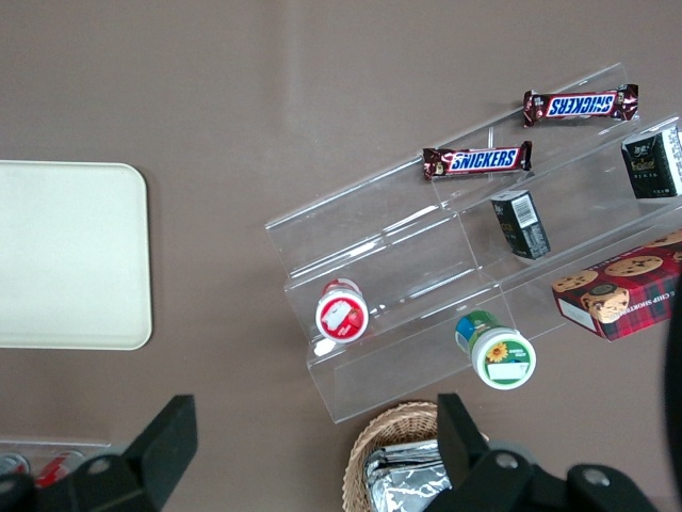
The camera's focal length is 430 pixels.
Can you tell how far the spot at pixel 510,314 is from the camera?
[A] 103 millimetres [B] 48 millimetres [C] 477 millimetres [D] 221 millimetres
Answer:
C
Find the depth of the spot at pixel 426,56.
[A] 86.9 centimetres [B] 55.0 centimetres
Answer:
B
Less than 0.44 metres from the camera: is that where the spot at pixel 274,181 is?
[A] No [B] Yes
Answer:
A
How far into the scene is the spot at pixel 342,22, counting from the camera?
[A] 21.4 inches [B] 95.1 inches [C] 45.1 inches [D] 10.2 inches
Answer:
A
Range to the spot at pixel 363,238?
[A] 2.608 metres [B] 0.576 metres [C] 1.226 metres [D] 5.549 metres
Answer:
B
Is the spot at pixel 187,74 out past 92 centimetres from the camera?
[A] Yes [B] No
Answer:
B
